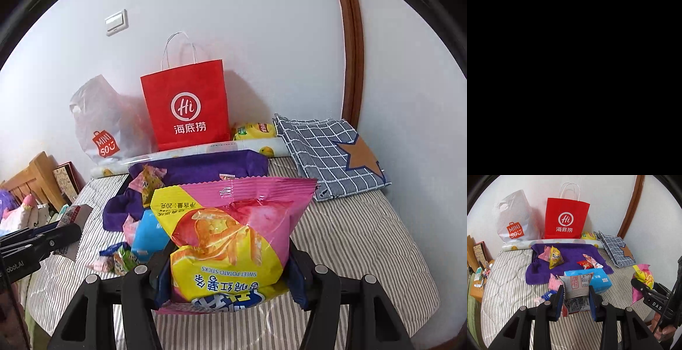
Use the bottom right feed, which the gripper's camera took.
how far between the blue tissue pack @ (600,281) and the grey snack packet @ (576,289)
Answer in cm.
17.7
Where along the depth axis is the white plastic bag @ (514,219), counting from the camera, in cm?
25.9
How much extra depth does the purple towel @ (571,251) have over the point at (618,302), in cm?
16.2
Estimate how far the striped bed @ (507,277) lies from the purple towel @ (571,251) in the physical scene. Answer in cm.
34.4
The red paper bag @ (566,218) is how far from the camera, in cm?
39.3
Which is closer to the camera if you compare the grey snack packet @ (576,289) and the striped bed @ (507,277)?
grey snack packet
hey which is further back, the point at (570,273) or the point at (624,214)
point at (624,214)
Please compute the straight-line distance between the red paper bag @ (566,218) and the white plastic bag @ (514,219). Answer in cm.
27.8
